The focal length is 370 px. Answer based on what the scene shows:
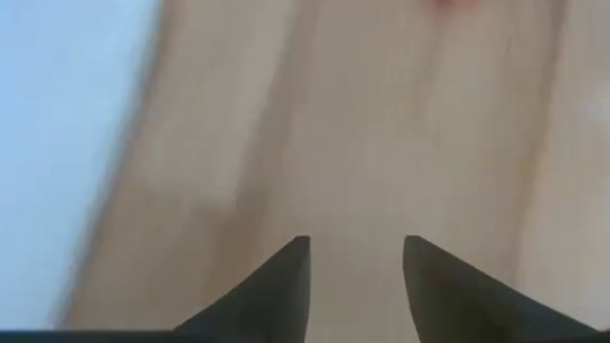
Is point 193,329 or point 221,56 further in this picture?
point 221,56

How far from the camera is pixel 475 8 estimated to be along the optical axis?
7.51 inches

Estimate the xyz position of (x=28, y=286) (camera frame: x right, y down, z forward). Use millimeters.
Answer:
(-100, 42, 139)

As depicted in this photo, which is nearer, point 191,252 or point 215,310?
point 215,310

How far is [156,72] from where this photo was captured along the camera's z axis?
0.161 meters

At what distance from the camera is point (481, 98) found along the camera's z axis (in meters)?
0.185

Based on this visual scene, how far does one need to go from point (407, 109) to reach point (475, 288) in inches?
4.74

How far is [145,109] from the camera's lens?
0.158m

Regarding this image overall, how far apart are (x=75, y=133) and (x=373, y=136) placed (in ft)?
0.396

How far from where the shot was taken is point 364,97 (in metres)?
0.174

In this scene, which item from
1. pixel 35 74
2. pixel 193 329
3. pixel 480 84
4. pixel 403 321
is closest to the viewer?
pixel 193 329

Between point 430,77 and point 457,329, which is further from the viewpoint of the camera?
point 430,77

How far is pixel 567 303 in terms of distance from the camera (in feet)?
0.585

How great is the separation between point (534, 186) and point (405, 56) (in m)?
0.094

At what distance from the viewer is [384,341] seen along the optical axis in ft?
0.529

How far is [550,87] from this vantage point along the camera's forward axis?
19.3cm

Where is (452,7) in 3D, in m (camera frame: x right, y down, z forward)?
(0.076, -0.084, 0.188)

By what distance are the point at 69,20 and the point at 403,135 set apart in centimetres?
14.3

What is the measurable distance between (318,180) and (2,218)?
0.392 feet

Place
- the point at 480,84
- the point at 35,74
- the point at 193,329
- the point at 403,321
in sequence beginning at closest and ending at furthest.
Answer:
the point at 193,329 → the point at 35,74 → the point at 403,321 → the point at 480,84

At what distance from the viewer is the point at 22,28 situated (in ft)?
0.469

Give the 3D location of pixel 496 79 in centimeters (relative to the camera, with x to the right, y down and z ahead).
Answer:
(9.9, -4.7, 18.7)

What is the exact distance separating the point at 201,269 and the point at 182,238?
1.5 centimetres
